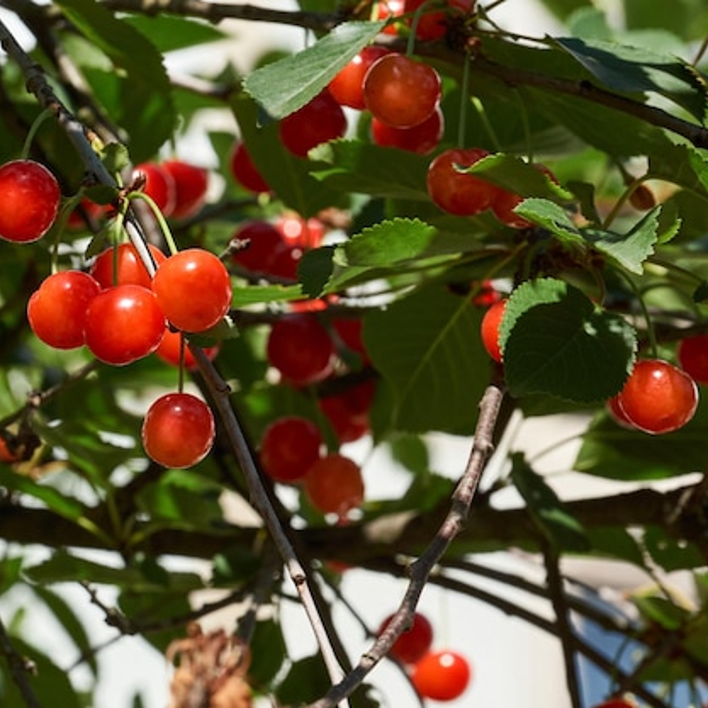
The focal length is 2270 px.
Depth reading at the green leaf @ (430, 360)?
=> 27.0 inches
Determine the distance from the cherry @ (657, 396) to the green leaf @ (430, 360).
=> 4.8 inches
How much distance separates the camera from the ripe cherry @ (192, 289)?
=> 19.8 inches
Identify whichever of the cluster of cherries @ (118, 303) and the point at (343, 493) lies farther from the camera.
=> the point at (343, 493)
